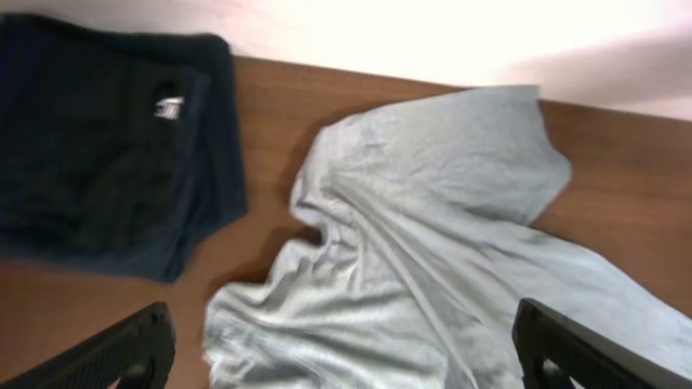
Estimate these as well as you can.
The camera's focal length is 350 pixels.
[request] Work out how far left or right the dark navy garment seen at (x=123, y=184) is from the claw. [centimeters] A rough figure will do.
[reply] The TCP must translate sideways to align with the dark navy garment, by 21cm to the left.
[request] What's the distance to the dark navy garment from the camera position in centimeters? A rough figure will do.
[reply] In this image, the depth of the dark navy garment is roughly 33cm.
